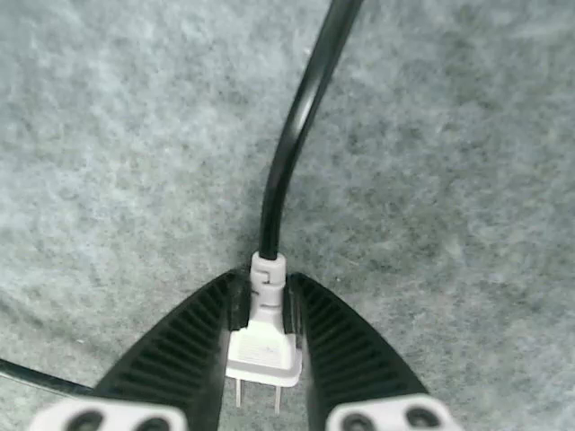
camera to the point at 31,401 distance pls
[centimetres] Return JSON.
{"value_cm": 14.4}

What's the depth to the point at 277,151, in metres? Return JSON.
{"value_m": 0.097}

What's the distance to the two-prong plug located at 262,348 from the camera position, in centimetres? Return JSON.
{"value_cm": 11.8}

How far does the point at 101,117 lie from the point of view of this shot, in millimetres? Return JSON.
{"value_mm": 103}

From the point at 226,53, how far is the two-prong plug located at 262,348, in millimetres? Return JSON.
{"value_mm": 81}

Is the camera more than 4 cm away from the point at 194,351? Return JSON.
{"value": true}

